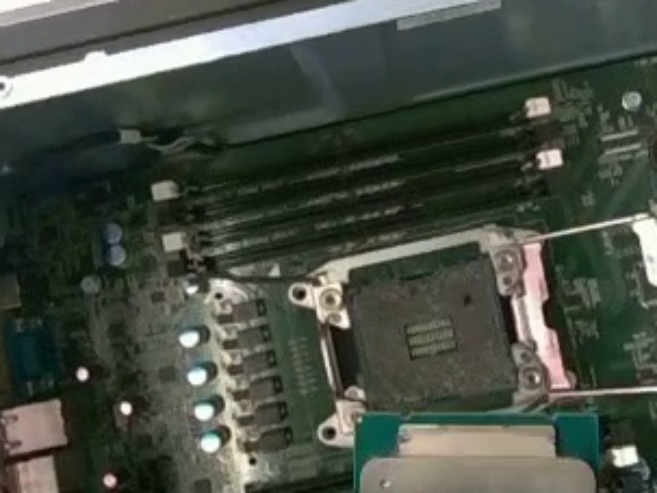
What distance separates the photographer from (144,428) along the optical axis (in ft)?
1.158

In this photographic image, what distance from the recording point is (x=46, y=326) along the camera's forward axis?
359 millimetres

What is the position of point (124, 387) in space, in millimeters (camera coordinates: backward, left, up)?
(-354, 80, -55)

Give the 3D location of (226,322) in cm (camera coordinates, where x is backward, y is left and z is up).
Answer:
(-34.9, 3.9, -3.0)

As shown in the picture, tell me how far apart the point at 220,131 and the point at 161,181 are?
31mm

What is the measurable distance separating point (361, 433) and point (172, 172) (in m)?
0.212

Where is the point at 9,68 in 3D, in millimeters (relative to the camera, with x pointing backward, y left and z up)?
(-207, 74, 42)

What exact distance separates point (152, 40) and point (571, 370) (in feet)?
0.688

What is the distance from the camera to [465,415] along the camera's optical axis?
0.171m

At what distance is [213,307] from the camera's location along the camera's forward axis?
35.1cm

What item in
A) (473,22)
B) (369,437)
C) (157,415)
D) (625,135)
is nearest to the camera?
(369,437)

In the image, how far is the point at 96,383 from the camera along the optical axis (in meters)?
0.355

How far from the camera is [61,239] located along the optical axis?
1.182 ft

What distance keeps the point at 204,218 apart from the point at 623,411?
18.1cm

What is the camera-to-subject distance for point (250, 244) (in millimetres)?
349

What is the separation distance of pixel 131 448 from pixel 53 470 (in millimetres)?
33

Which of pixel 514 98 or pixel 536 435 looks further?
pixel 514 98

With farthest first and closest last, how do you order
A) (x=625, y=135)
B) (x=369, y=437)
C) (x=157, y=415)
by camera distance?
(x=157, y=415) → (x=625, y=135) → (x=369, y=437)

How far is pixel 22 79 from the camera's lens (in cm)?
20.7

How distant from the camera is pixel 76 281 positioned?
0.359 metres

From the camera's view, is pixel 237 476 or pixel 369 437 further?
pixel 237 476

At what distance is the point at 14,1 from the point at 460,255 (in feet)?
0.747

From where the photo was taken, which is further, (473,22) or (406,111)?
(406,111)
